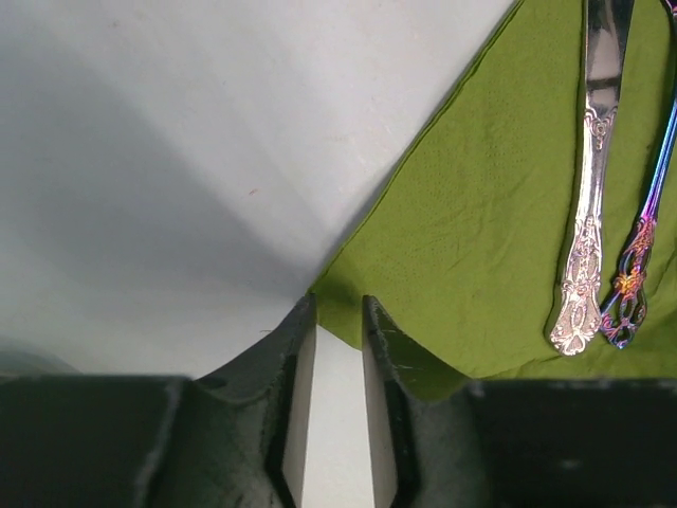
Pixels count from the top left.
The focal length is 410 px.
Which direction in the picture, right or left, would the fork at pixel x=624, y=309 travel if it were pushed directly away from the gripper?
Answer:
Right.
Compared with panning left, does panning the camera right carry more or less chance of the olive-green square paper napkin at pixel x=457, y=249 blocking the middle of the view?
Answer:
More.
